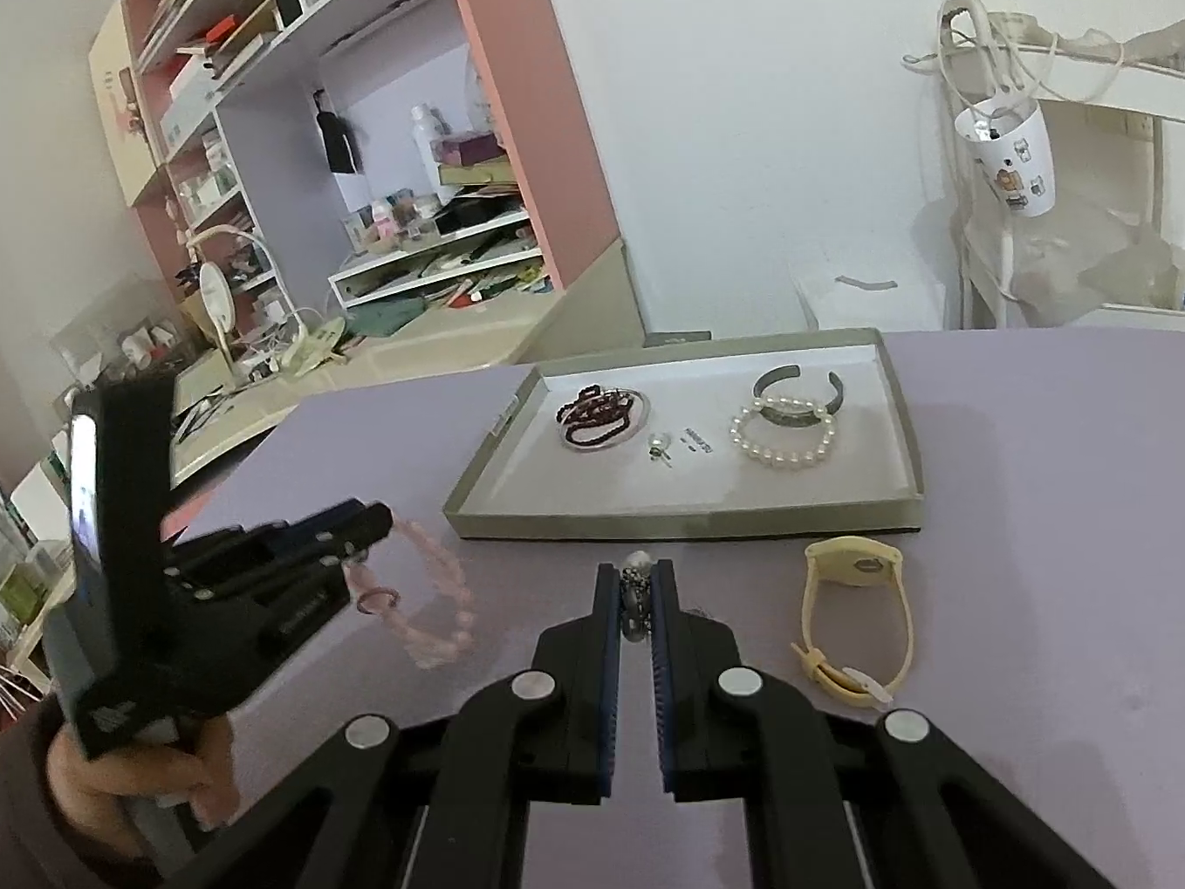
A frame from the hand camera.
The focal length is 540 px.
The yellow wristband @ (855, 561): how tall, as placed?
3.8 cm
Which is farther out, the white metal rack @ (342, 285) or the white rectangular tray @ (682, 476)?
the white metal rack
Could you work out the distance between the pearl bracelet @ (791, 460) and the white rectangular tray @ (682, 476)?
7.1 cm
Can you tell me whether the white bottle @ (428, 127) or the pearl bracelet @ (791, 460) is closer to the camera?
the pearl bracelet
